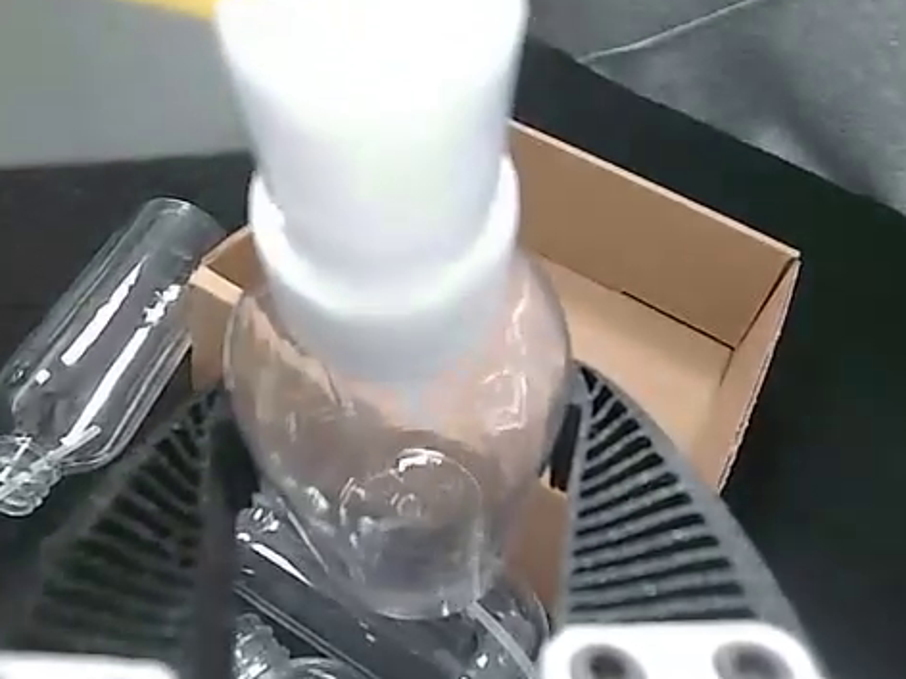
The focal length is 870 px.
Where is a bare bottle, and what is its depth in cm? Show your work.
Location: (104, 340)
Edges: (44, 319), (154, 402)
Span in the image = √((154 − 44)² + (402 − 319)²) = 138 px
True span ≈ 4.1 cm
Distance = focal length × true span ÷ span in the image = 870 × 4.1 ÷ 138 = 25.8 cm
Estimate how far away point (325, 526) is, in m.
0.118
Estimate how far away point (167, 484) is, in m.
0.103
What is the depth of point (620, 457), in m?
0.107
